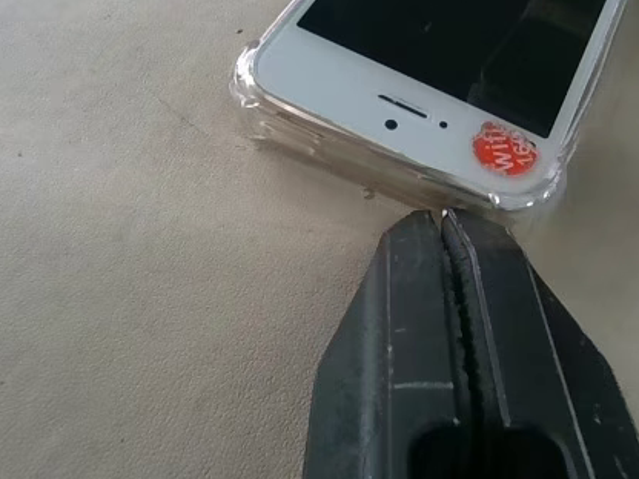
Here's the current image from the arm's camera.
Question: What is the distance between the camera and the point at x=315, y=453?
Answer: 6.4 cm.

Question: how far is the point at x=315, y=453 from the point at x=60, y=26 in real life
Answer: 10.5 cm.

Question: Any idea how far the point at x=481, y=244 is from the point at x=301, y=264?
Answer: 3.0 cm.

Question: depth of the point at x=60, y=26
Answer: 12.6 cm.

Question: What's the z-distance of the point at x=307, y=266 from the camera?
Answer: 10.1 cm.

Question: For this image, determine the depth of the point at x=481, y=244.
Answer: 8.7 cm.

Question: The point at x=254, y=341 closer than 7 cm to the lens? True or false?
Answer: False.

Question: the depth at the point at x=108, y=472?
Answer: 8.6 cm.

